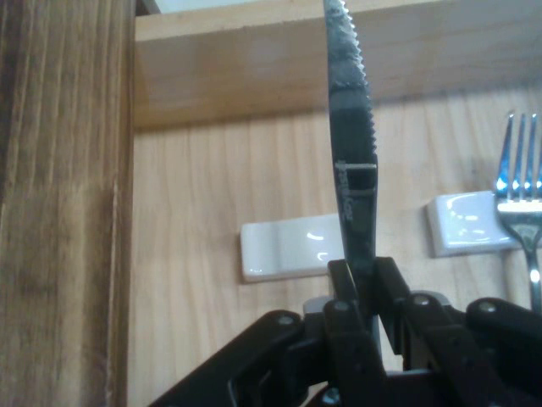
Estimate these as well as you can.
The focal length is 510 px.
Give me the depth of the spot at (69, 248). That's 206 mm.
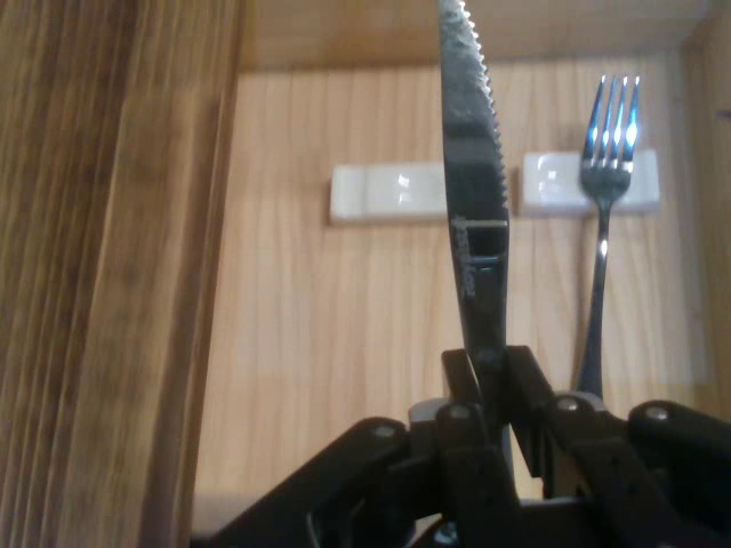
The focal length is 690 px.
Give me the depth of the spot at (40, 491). That's 279 mm.
